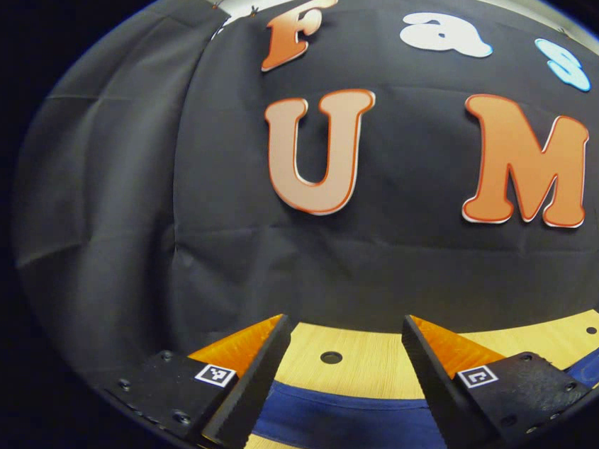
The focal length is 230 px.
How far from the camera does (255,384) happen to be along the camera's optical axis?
8.2cm

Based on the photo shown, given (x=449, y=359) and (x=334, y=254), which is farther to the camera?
(x=334, y=254)

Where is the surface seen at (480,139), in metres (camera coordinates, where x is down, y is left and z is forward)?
(-0.211, -0.366, 0.328)

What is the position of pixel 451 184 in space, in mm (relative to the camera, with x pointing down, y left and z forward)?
(-98, -314, 388)

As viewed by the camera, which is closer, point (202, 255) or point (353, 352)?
point (353, 352)

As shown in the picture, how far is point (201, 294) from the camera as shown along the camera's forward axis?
2.196 feet

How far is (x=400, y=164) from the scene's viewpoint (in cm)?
42.9

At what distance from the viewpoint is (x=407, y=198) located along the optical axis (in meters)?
0.44

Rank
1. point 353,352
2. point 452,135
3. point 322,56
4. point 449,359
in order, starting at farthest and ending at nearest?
point 353,352
point 322,56
point 452,135
point 449,359

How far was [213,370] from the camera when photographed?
0.252ft

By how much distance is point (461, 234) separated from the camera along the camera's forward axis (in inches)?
16.04

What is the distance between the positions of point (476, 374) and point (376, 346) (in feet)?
2.03

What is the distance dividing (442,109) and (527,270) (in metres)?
0.51

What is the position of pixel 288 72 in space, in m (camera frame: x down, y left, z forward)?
(-0.471, 0.058, 0.495)

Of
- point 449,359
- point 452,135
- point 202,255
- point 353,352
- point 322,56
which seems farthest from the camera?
point 202,255

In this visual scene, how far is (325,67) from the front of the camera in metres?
0.45

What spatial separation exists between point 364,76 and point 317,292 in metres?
0.67

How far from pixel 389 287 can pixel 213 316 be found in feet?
1.93

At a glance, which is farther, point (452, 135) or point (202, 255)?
point (202, 255)

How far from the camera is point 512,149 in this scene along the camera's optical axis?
0.29 meters

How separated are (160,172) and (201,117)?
0.715 feet

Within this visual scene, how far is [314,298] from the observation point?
2.137ft

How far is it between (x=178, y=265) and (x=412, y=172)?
70.7cm
